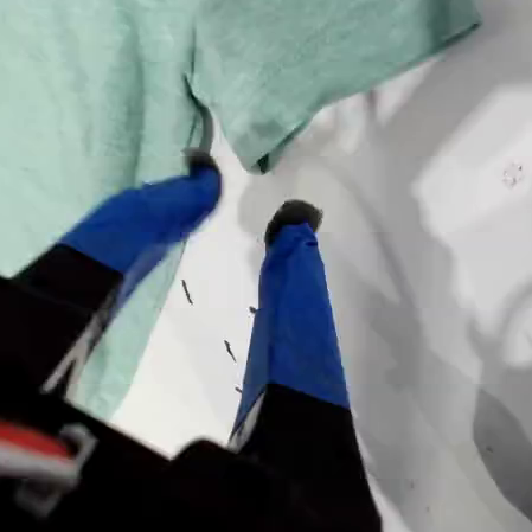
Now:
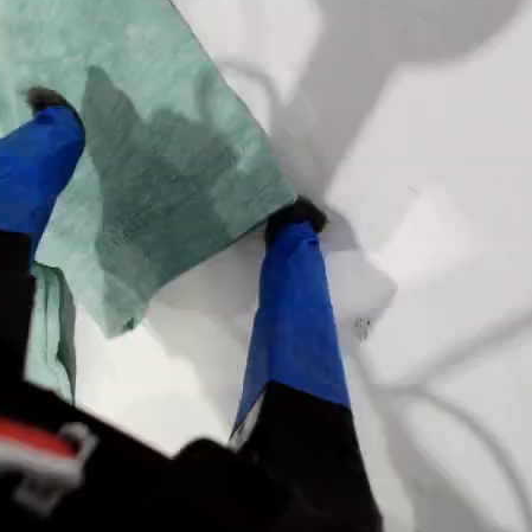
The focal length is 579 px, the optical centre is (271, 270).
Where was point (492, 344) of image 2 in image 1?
out of view
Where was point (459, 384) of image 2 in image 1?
out of view
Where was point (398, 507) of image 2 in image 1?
[485, 372]
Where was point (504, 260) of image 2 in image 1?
out of view
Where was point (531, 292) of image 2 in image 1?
out of view
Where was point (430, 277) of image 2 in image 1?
out of view
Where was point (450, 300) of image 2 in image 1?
out of view
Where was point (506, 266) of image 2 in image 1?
out of view
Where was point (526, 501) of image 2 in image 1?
out of view
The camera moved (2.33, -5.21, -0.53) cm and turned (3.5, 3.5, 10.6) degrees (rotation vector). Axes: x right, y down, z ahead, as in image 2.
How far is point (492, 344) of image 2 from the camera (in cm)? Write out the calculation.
Same point in image 1: out of view, so can't triangulate
Estimated depth ≈ 18.0 cm
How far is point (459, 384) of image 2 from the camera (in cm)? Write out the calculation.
Same point in image 1: out of view, so can't triangulate
Estimated depth ≈ 19.1 cm
